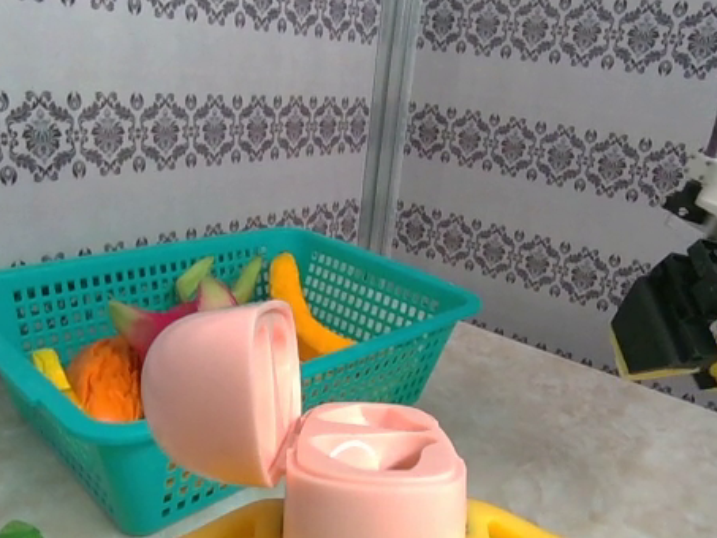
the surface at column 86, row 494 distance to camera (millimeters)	405
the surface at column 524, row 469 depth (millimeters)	480
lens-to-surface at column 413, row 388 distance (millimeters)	530
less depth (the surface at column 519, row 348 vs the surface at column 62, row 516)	surface at column 62, row 516
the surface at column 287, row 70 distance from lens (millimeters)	702
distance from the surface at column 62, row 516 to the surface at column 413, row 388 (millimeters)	283
